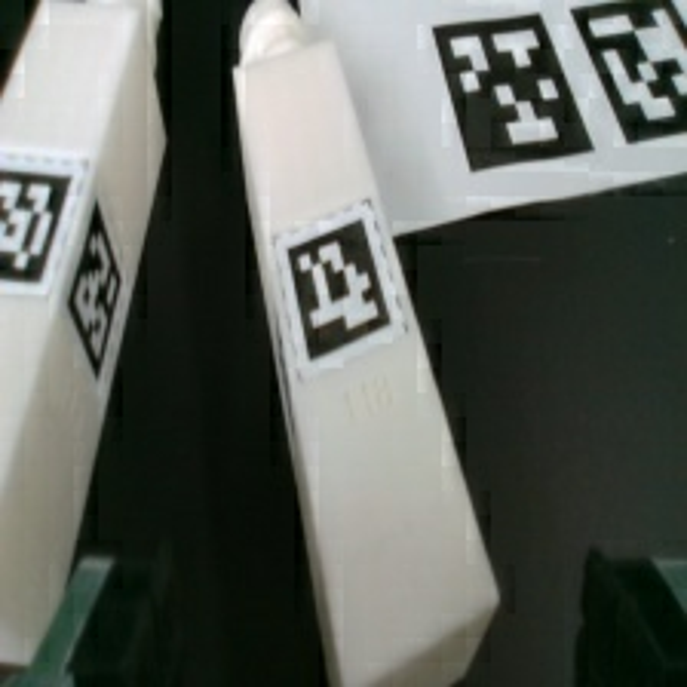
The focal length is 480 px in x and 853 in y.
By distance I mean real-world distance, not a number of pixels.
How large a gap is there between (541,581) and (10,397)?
124mm

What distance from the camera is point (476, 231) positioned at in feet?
0.529

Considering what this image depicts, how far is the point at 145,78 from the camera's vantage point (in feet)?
0.495

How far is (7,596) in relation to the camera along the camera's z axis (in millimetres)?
96

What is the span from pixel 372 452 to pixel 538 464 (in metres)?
0.058

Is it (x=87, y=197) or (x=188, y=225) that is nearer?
(x=87, y=197)

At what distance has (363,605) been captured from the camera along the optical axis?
0.289 ft

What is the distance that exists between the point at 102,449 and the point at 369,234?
7.8 cm

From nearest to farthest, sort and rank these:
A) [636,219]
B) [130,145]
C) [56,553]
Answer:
[56,553]
[130,145]
[636,219]

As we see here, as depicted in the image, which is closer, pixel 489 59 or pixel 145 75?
pixel 145 75

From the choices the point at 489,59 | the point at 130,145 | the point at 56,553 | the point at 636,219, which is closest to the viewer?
the point at 56,553

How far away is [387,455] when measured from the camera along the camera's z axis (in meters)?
0.098

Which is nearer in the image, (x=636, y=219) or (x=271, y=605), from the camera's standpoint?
(x=271, y=605)

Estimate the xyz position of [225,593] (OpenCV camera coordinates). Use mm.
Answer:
(-30, 35, 118)

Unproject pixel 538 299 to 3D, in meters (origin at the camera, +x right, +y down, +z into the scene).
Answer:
(0.060, -0.007, 0.152)

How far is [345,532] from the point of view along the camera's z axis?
0.093 meters

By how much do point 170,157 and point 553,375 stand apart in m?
0.132

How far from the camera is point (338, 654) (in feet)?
0.281

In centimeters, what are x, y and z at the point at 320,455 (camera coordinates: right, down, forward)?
(-0.6, 1.3, 9.9)

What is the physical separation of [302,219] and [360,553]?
2.04 inches

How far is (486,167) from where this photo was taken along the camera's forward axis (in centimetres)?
17.1

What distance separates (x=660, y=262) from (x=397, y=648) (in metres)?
0.127

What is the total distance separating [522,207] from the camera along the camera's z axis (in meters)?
0.166
